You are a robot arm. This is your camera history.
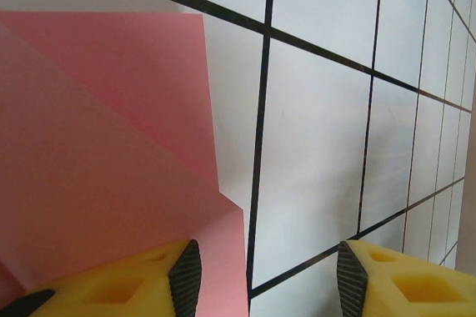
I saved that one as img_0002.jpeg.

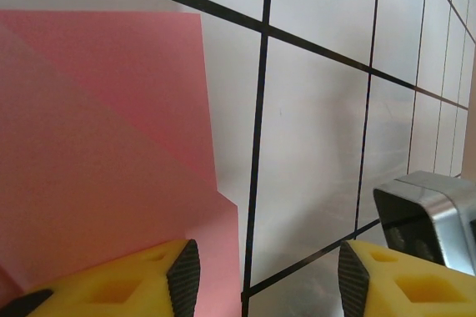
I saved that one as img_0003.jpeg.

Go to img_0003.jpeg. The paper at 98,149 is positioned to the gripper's left.
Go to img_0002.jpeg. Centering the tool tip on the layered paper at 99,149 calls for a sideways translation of 3.9 cm left.
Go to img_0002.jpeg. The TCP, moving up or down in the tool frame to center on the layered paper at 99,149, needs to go 3.5 cm up.
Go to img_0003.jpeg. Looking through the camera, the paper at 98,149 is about 7.7 cm away.
